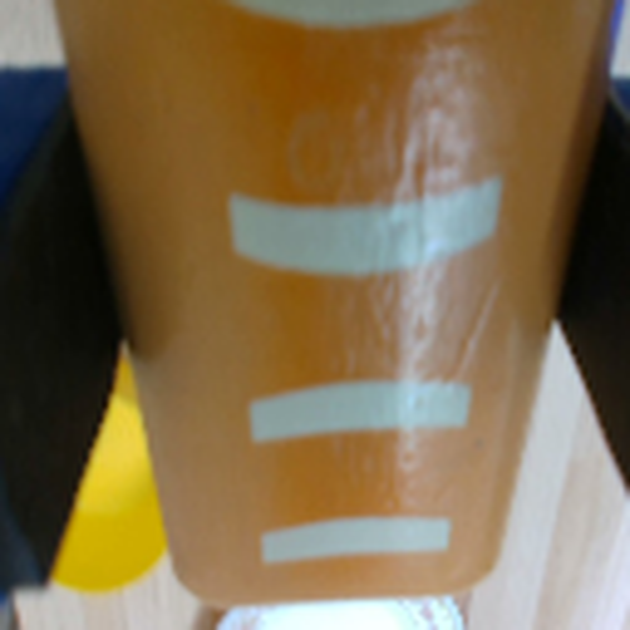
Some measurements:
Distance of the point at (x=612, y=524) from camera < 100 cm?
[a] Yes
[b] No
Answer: [a] Yes
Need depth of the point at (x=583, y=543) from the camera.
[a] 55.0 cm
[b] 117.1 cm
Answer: [a] 55.0 cm
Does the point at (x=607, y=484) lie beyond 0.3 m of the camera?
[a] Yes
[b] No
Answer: [a] Yes
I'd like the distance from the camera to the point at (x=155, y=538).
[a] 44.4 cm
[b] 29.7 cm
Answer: [a] 44.4 cm
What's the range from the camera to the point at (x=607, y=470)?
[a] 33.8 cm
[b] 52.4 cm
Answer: [b] 52.4 cm
